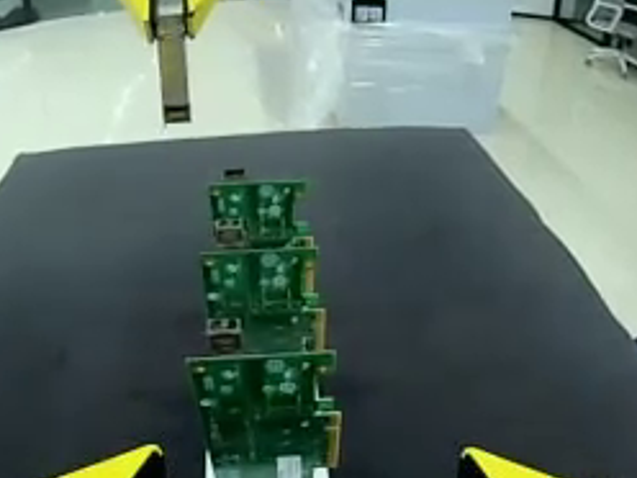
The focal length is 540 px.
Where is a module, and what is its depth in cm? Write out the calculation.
Location: (273, 425)
Edge pixels: (204, 425), (340, 418)
Size in pixels = sqrt((340 - 204)^2 + (425 - 418)^2) = 136 px
True size: about 6.7 cm
Depth = focal length * true size / size in pixels = 540 * 6.7 / 136 = 26.6 cm
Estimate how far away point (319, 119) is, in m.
2.693
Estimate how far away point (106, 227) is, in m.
0.573
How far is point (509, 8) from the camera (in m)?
2.335
